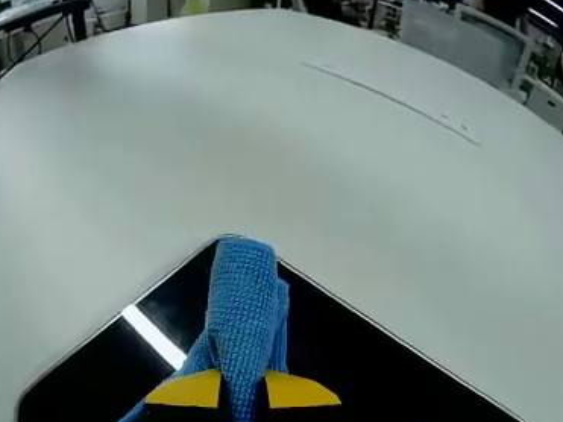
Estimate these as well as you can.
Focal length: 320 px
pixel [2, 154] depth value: 8 inches
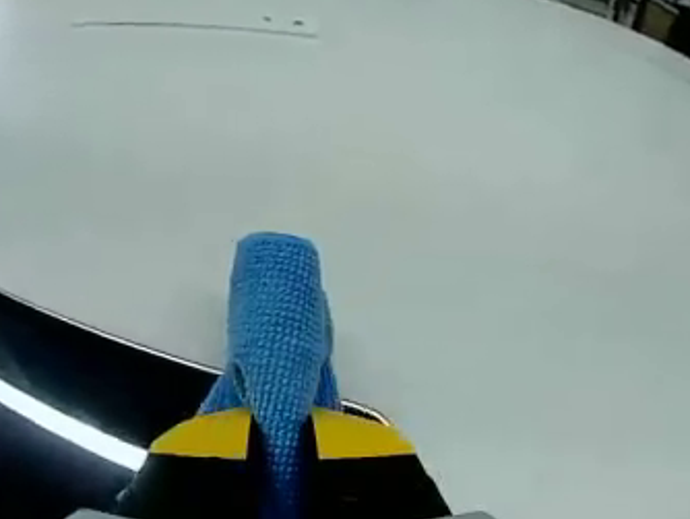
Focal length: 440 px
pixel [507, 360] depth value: 7 inches
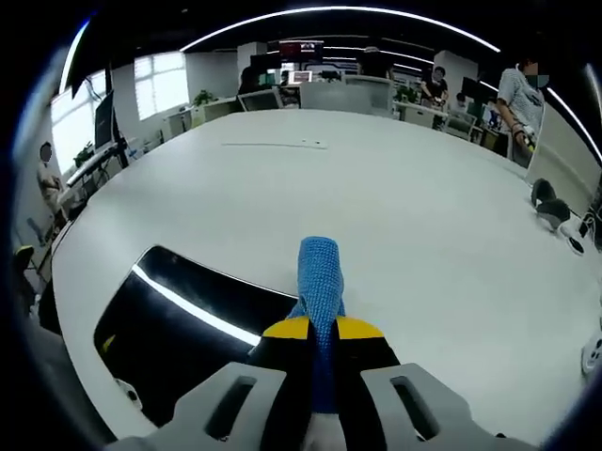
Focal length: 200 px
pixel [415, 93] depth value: 91 inches
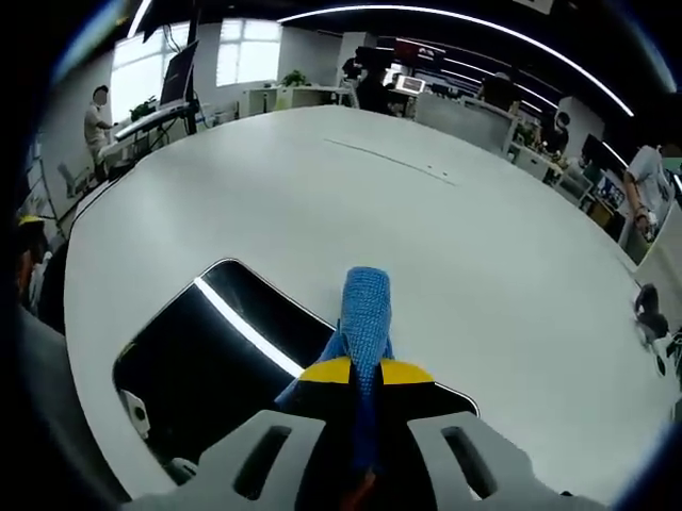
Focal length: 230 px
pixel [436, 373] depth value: 5 inches
